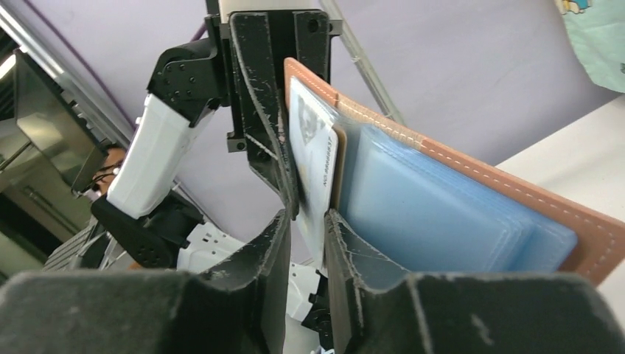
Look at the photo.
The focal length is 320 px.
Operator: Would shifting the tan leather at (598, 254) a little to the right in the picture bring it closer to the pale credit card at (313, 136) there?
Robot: no
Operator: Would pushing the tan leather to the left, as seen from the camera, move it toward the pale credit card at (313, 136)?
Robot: yes
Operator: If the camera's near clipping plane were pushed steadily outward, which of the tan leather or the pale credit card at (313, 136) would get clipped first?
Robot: the tan leather
